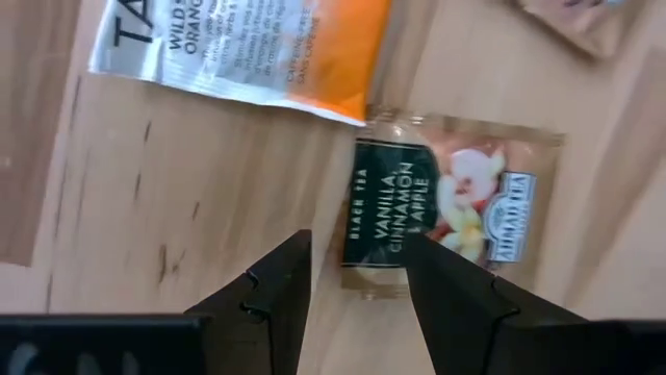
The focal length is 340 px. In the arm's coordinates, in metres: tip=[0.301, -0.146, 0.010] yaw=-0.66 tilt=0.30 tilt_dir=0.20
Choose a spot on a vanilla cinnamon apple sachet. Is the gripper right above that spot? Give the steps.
Vanilla cinnamon apple sachet: at (442, 201)
Spot straight below the gripper: (362, 245)
Offset right in the picture ≈ 0.029 m
Offset up in the picture ≈ 0.013 m
Picture right, in the arm's axes = (cos(yaw), sin(yaw)) = (cos(-0.66), sin(-0.66)) = (0.790, -0.613)
Picture up, in the arm's axes = (-sin(yaw), cos(yaw)) = (0.613, 0.790)
Move = offset right × picture right + offset up × picture up = 0.029 × (0.790, -0.613) + 0.013 × (0.613, 0.790) = (0.031, -0.008) m
New position = tip + move = (0.301, -0.146) + (0.031, -0.008) = (0.332, -0.154) m
Distance to move = √(0.031² + (-0.008)²) = 0.032 m
Lined up (within 0.02 m)? 0.032 ≥ 0.02, so no
